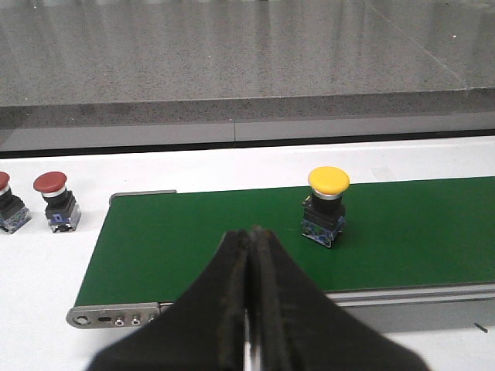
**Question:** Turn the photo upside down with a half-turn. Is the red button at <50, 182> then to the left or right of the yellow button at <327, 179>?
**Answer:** Right

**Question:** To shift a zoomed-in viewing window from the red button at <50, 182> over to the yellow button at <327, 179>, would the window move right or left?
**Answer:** Right

